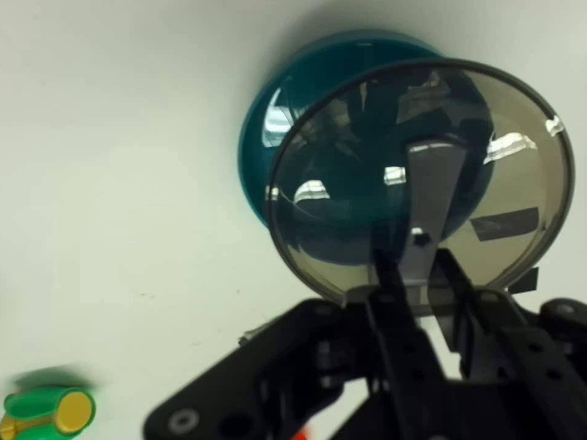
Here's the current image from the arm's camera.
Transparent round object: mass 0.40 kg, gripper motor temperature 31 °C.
What's the z-distance of the lid @ column 324, row 214 from the camera? Give it in centimetres. Use a full sentence.
From the lens, the lid @ column 324, row 214 is about 16.3 cm away.
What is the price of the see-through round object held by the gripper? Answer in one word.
Unknown
I need to know: is the surface at column 186, row 250 nearer the camera than the surface at column 512, row 137 is? Answer yes or no.
No.
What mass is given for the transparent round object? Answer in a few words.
0.40 kg
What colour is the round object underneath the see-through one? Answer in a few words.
Teal, a dark blue-green
depth check: the point @ column 263, row 134 vs the surface at column 398, row 414, which is farther
Use a full sentence.
Measured from the camera, the farther of the point @ column 263, row 134 and the surface at column 398, row 414 is the point @ column 263, row 134.
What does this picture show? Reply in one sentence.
A black robotic gripper holds a transparent round lid over a teal round object on a white surface, with a green and yellow item in the bottom left corner.
